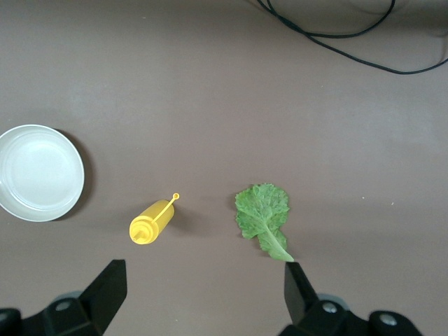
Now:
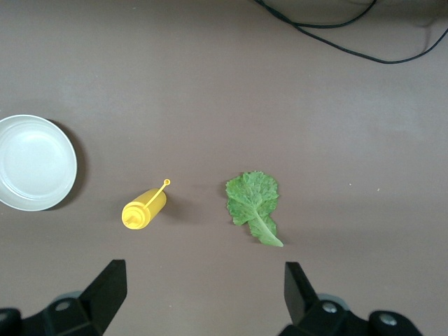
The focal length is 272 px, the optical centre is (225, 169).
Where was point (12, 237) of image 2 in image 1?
[18, 248]
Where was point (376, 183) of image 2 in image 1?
[390, 196]
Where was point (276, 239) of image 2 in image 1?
[286, 254]
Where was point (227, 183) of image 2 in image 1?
[236, 196]
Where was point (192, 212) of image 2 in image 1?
[200, 224]
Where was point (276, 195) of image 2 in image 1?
[287, 208]
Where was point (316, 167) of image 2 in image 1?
[327, 180]
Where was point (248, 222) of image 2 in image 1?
[257, 236]
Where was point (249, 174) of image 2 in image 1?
[259, 186]
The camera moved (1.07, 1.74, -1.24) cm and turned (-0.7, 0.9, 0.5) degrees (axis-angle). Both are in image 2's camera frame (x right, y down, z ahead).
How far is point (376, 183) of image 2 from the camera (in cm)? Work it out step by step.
In image 1: (390, 196)
Lens distortion: small
Without the rotation = (390, 196) rotated by (0.7, -0.9, -0.5) degrees = (384, 191)
Shift in x = 384 - 376 = 8 px, too small to triangulate
Depth by eye: about 59.1 cm
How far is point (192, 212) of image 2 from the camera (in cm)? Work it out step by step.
In image 1: (200, 224)
Lens distortion: small
Without the rotation = (200, 224) rotated by (0.7, -0.9, -0.5) degrees = (196, 221)
Shift in y = 221 - 212 = 9 px, too small to triangulate
Depth by eye: about 59.3 cm
